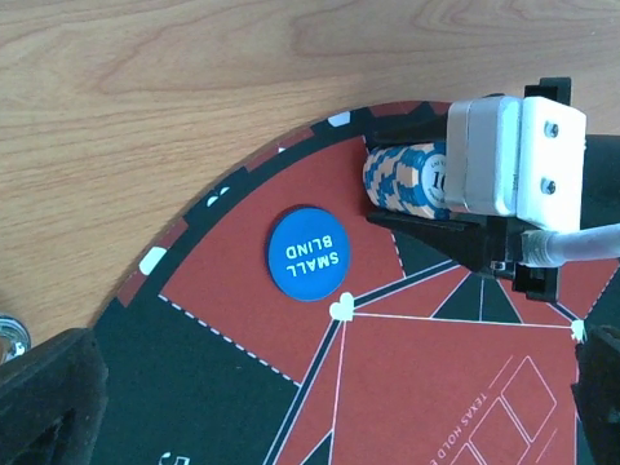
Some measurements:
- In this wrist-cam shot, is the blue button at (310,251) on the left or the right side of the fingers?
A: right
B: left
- B: left
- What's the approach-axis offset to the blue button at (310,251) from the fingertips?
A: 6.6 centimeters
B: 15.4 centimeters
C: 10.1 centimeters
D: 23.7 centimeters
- B: 15.4 centimeters
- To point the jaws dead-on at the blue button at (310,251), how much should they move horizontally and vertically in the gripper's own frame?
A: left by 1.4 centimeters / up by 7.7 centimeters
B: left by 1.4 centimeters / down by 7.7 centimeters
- B: left by 1.4 centimeters / down by 7.7 centimeters
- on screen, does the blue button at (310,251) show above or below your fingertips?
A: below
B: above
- B: above
